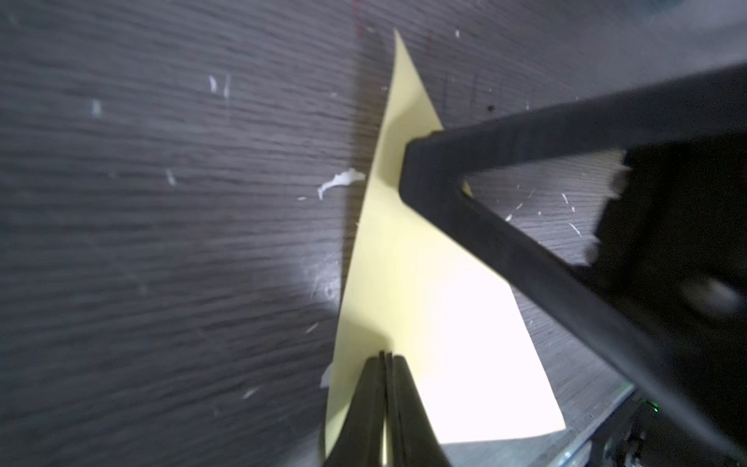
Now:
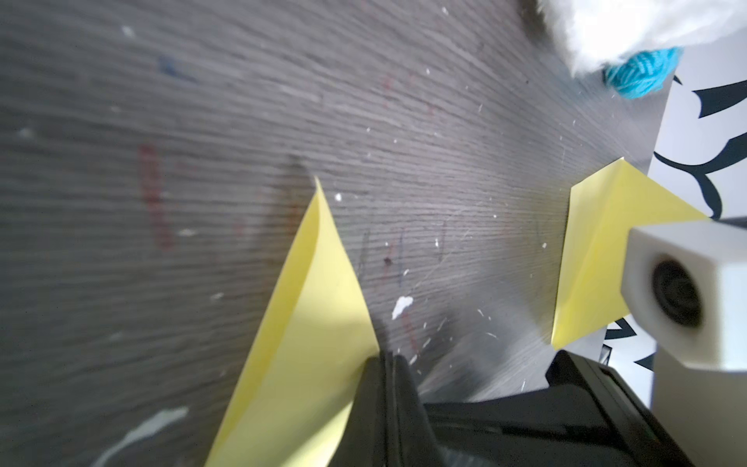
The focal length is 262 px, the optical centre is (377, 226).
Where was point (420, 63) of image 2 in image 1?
out of view
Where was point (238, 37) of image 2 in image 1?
out of view
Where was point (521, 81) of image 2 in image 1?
out of view
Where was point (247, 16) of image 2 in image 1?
out of view
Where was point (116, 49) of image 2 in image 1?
out of view
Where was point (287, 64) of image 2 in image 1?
out of view
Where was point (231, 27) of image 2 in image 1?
out of view
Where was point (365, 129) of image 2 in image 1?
out of view
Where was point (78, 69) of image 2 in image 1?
out of view
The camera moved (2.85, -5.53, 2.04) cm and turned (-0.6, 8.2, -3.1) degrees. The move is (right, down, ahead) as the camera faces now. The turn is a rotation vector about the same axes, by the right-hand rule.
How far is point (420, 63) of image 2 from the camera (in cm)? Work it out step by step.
In image 1: out of view, so can't triangulate
Depth ~ 8.1 cm
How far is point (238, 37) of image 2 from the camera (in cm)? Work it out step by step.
In image 1: out of view, so can't triangulate
Depth ~ 5.2 cm
